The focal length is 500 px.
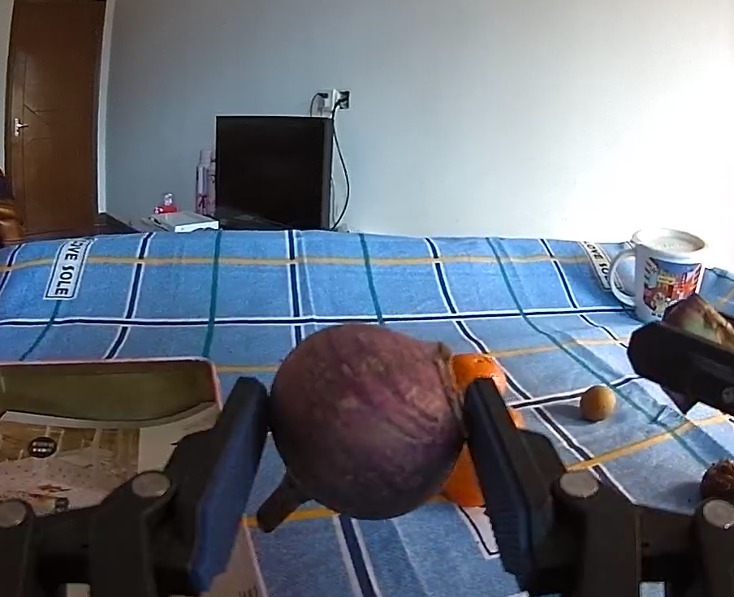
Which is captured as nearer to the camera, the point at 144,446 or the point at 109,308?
the point at 144,446

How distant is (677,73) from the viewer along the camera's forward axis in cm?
97.4

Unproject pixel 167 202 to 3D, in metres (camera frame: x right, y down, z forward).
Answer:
(-1.062, -0.498, 2.458)

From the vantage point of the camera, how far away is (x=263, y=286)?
46.8 centimetres

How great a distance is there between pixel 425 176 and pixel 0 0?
12.739 ft

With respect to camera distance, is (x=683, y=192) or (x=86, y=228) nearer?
(x=683, y=192)

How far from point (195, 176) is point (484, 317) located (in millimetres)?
2585

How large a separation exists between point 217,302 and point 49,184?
4203 mm

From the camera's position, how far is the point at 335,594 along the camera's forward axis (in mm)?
181

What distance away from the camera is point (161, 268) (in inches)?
18.02

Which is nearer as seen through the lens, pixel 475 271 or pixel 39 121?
pixel 475 271

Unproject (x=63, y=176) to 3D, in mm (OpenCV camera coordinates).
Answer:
(-2663, -1023, 3673)

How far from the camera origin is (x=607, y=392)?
31.8 cm

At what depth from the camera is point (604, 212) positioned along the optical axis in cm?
122.0

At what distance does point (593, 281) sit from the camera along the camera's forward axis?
0.564 meters

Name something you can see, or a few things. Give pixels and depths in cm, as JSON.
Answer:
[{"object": "round purple fruit", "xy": [367, 423], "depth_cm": 9.9}, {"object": "printed mug", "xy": [663, 273], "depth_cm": 47.7}, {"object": "small tan fruit", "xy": [596, 403], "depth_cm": 31.5}, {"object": "blue checked tablecloth", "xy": [379, 293], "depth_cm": 49.2}, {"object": "dark fruit", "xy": [730, 478], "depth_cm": 21.7}]

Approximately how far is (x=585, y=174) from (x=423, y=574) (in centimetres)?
127.3

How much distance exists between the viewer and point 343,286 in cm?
48.9
